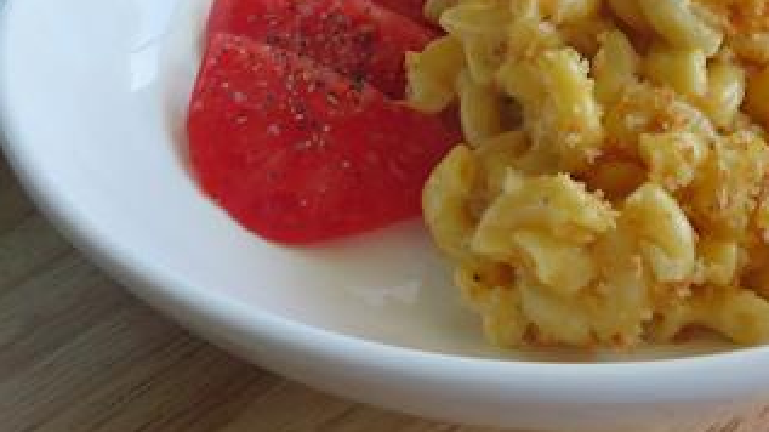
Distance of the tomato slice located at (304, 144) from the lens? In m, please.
0.340m.
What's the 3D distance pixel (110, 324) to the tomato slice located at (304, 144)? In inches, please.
2.1in.
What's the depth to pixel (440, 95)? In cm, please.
34.9cm.
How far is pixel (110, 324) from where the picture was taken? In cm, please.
31.9cm.
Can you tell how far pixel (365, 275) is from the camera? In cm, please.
32.5cm.
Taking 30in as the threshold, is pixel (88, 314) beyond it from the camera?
No.
